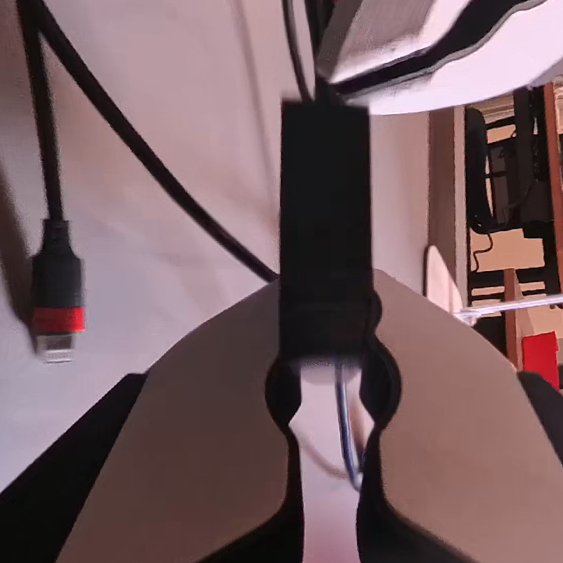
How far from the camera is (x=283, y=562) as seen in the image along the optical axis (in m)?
0.071

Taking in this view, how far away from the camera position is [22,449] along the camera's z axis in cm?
13.0

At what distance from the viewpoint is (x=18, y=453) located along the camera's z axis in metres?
0.130

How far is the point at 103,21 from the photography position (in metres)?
0.170

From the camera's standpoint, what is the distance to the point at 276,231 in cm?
24.8

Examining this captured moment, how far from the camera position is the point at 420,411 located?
0.084 meters

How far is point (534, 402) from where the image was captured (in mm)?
84

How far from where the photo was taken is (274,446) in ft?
0.262
